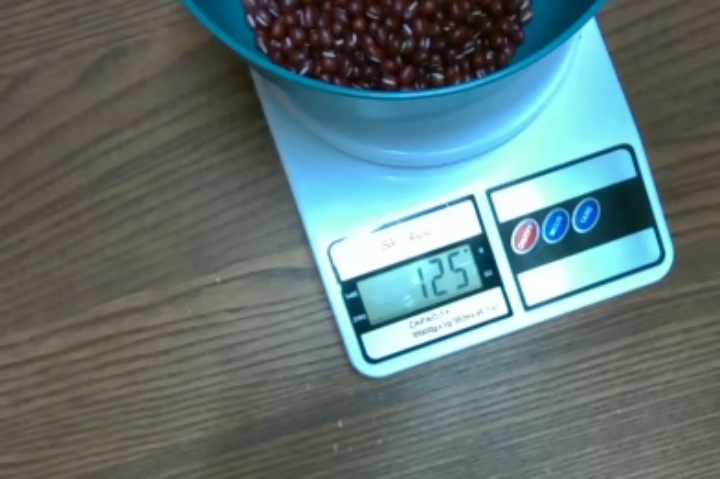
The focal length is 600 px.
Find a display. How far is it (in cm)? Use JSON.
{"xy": [438, 278], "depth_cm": 26.2}
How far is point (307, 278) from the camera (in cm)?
27.9
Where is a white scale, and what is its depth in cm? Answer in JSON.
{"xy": [489, 241], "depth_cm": 26.1}
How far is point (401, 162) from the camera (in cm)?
25.1
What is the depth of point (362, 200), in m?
0.258
